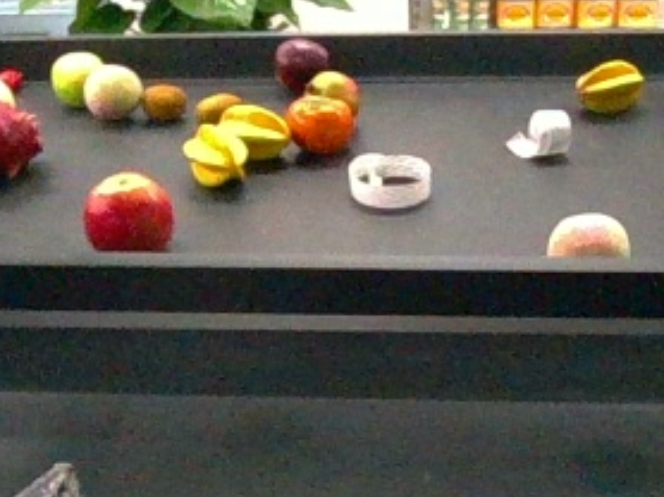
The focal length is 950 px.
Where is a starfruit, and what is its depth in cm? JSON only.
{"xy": [607, 89], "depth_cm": 131.6}
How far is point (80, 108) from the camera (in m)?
1.449
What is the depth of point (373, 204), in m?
1.128
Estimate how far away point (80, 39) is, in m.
1.558
